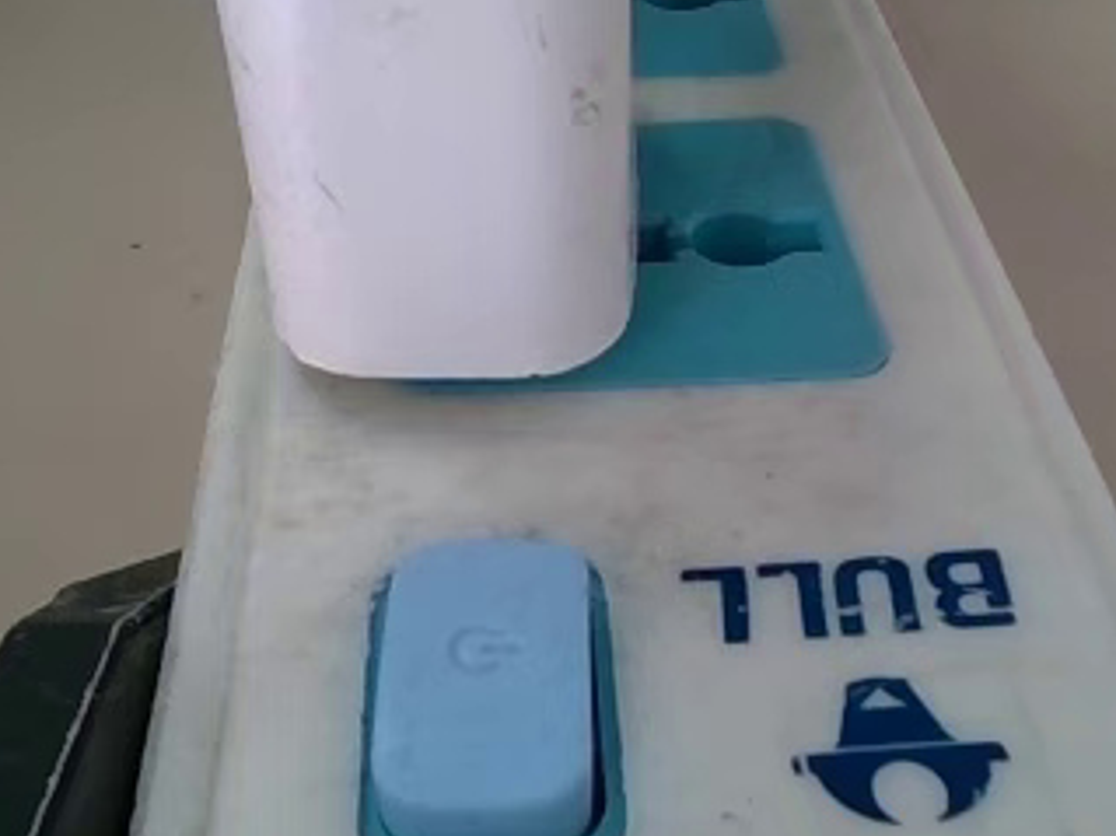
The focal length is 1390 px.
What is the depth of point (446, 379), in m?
0.09
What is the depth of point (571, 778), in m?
0.07
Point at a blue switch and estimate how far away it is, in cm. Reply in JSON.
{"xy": [484, 673], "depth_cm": 6.9}
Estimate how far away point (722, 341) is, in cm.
9.0
